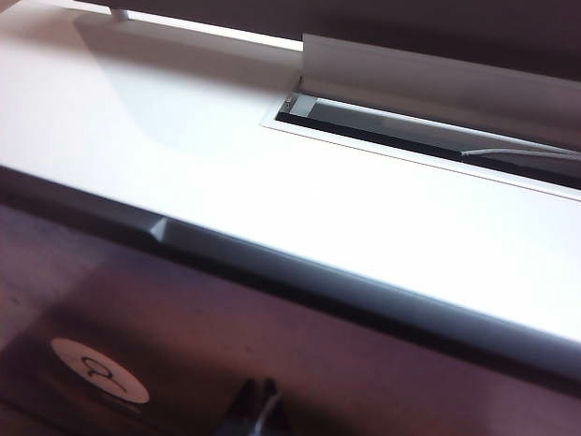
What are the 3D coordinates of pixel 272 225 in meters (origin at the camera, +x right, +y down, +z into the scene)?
(-0.017, 0.007, 0.404)

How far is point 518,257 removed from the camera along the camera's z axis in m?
0.368

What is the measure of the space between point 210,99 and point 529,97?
1.189 feet

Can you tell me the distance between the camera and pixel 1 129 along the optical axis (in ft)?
1.686

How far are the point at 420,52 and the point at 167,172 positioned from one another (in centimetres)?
30.9

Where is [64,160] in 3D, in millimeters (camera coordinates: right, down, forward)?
(-249, -63, 474)

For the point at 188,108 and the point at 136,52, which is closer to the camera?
the point at 188,108

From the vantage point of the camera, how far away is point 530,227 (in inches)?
15.18

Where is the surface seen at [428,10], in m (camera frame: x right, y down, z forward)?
(0.142, -0.214, 0.438)

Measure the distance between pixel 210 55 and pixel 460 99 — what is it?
0.334m

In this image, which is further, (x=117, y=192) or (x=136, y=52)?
(x=136, y=52)

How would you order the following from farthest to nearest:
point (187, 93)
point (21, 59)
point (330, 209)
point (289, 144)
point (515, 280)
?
1. point (21, 59)
2. point (187, 93)
3. point (289, 144)
4. point (330, 209)
5. point (515, 280)

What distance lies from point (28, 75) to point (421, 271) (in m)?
0.569

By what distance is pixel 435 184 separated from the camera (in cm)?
42.4

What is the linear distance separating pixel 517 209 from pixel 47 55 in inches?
25.13

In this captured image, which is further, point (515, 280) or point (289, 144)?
point (289, 144)

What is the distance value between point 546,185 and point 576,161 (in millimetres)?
52

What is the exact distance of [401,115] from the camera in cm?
49.2

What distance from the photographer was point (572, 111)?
44.4cm

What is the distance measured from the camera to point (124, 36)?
0.632 meters

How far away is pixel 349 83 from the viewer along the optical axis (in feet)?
1.711

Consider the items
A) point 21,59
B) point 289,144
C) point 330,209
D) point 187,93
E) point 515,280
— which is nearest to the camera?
point 515,280

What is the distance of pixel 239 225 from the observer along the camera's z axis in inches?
16.00
